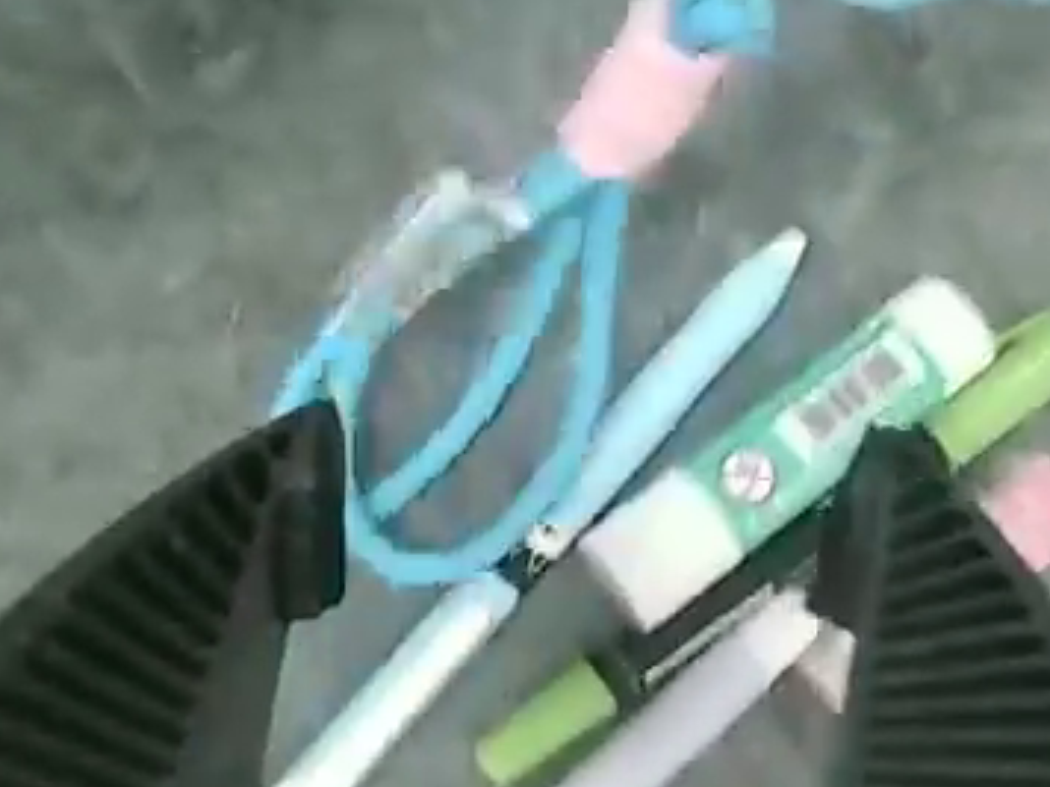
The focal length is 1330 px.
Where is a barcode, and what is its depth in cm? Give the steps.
Position in the image: (862, 387)
Opposite edges: (806, 434), (897, 359)
Apparent size = sqrt((897 - 806)^2 + (434 - 359)^2) = 118 px
True size ≈ 2.1 cm
Distance = focal length * true size / apparent size = 1330 * 2.1 / 118 = 23.7 cm
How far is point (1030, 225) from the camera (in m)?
0.26
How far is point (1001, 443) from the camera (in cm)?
25.4
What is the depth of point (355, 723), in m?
0.23
